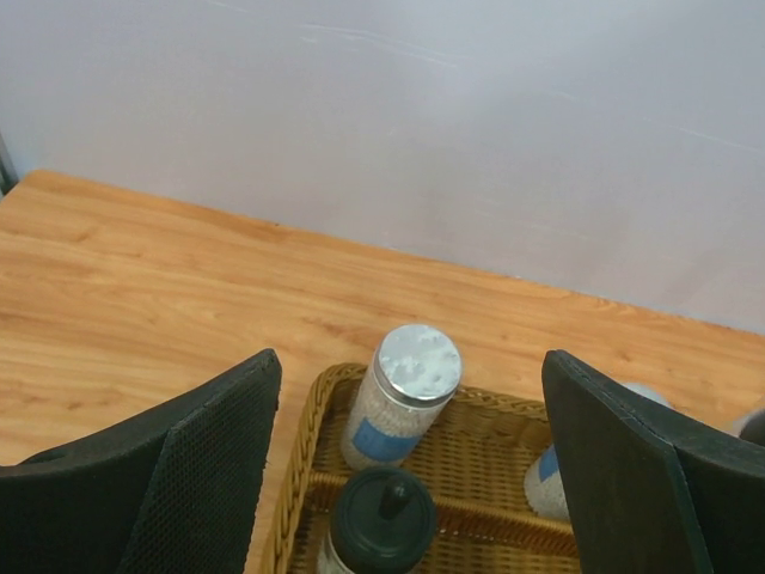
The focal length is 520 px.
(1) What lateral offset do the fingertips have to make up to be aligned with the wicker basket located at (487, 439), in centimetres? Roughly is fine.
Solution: right by 6 centimetres
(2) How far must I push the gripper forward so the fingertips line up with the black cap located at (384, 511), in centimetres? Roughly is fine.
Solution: approx. 1 centimetre
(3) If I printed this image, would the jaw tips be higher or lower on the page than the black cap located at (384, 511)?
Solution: higher
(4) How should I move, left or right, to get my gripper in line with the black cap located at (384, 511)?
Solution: left
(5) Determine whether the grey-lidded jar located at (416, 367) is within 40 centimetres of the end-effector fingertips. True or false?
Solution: true
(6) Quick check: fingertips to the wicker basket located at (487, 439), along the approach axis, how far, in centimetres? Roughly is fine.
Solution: approx. 12 centimetres
